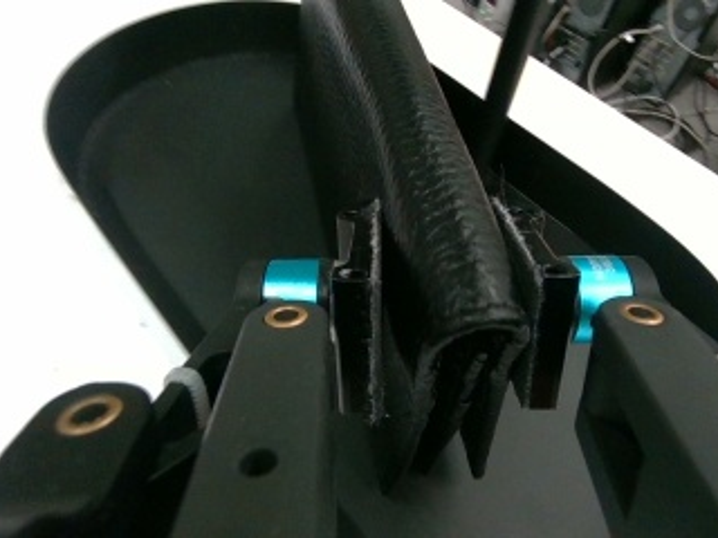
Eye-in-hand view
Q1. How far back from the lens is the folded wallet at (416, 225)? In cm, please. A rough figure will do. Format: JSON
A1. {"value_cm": 10}

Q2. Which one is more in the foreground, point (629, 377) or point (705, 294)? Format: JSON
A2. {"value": "point (629, 377)"}

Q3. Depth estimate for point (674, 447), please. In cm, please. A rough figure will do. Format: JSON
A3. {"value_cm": 5}

